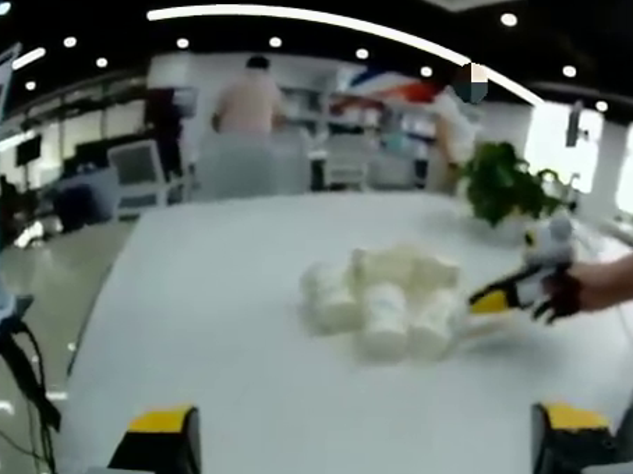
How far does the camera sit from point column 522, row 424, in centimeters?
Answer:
About 22.2 centimeters.
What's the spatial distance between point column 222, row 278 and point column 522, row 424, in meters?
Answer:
Close to 0.527 meters.
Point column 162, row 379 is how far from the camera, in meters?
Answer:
The depth is 0.293 meters.
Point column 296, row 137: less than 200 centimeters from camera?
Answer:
yes
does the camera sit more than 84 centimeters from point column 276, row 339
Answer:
no
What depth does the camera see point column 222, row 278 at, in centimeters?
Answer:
Close to 53.3 centimeters.
